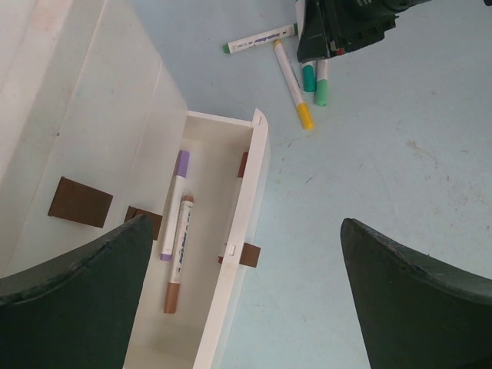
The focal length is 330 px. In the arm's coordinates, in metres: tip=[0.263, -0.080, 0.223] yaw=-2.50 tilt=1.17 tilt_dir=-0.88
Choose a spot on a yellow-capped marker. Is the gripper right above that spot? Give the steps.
Yellow-capped marker: at (285, 65)
Going straight down, the gripper lands at: (266, 258)
Gap right in the image ~ 0.028 m
Gap up in the image ~ 0.228 m
Image right, in the arm's axes = (cos(yaw), sin(yaw)) = (cos(-2.50), sin(-2.50)) = (-0.801, -0.598)
Image up, in the arm's axes = (-sin(yaw), cos(yaw)) = (0.598, -0.801)
Move = gap right * image right + gap up * image up = 0.028 * (-0.801, -0.598) + 0.228 * (0.598, -0.801) = (0.114, -0.199) m
Target = tip + move = (0.263, -0.080) + (0.114, -0.199) = (0.377, -0.279) m
Length of the move = sqrt(0.114**2 + (-0.199)**2) = 0.229 m
Lined up (within 0.02 m)? 0.229 >= 0.02, so no
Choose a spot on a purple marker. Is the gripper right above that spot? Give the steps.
Purple marker: at (174, 209)
Going straight down, the gripper lands at: (266, 258)
Gap right in the image ~ -0.097 m
Gap up in the image ~ 0.050 m
Image right, in the arm's axes = (cos(yaw), sin(yaw)) = (cos(-2.50), sin(-2.50)) = (-0.801, -0.598)
Image up, in the arm's axes = (-sin(yaw), cos(yaw)) = (0.598, -0.801)
Move = gap right * image right + gap up * image up = -0.097 * (-0.801, -0.598) + 0.050 * (0.598, -0.801) = (0.108, 0.018) m
Target = tip + move = (0.263, -0.080) + (0.108, 0.018) = (0.371, -0.062) m
Length of the move = sqrt(0.108**2 + 0.018**2) = 0.109 m
Lined up (within 0.02 m)? 0.109 >= 0.02, so no
